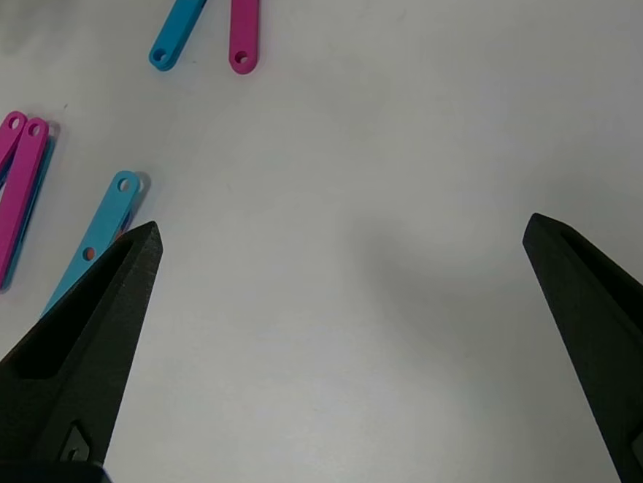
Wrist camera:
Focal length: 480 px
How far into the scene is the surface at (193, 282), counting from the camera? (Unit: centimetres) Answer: Approx. 29.2 centimetres
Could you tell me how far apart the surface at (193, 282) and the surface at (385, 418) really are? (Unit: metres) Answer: Approx. 0.139 metres
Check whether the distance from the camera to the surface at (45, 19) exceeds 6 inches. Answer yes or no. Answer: Yes
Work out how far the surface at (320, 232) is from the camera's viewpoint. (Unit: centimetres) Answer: Approx. 28.2 centimetres
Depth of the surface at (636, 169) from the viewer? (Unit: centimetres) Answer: Approx. 25.3 centimetres
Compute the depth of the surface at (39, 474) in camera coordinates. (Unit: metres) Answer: Approx. 0.061 metres
